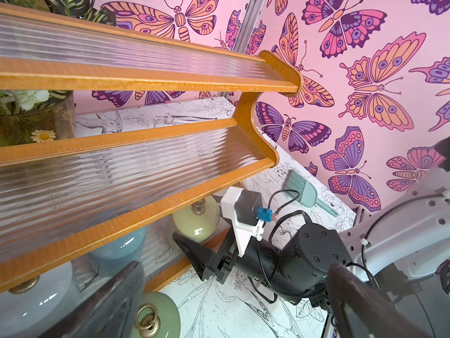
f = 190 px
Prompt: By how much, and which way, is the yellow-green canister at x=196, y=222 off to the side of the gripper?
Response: 0.062 metres left

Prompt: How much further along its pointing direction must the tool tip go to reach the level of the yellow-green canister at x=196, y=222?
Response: 0.160 metres

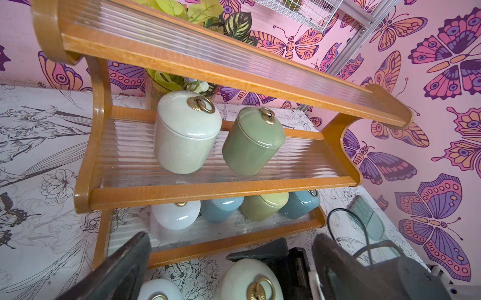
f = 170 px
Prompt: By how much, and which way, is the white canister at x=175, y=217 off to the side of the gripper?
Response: 0.083 metres left

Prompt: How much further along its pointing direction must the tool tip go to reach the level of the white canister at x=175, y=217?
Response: 0.114 metres

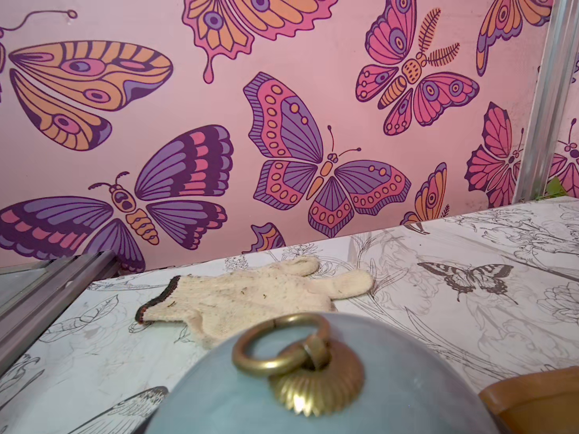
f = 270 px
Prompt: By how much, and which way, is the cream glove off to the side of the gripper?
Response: 0.062 metres left

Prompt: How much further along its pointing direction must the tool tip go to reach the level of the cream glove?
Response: 0.135 metres

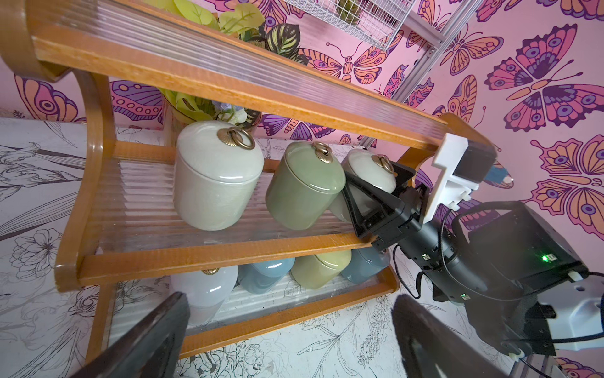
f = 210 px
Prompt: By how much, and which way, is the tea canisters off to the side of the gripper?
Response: 0.057 metres left

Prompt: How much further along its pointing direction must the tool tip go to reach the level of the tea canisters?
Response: 0.084 metres

